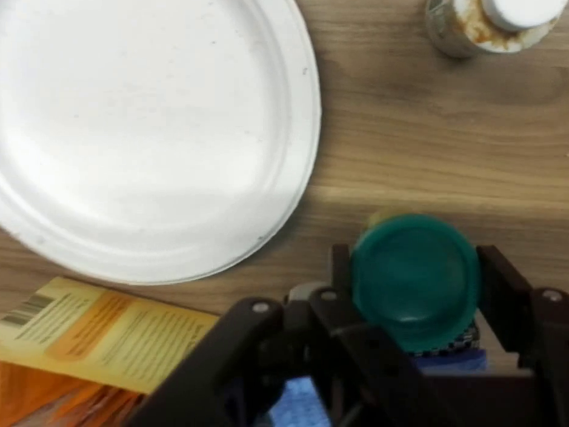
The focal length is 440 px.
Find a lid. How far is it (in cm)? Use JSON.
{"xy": [415, 264], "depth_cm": 17.0}
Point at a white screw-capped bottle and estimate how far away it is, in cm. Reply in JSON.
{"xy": [483, 21], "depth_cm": 16.6}
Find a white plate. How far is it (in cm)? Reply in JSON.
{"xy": [133, 97], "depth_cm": 25.5}
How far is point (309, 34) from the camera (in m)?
0.242
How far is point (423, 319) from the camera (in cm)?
17.0
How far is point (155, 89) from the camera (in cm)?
25.3
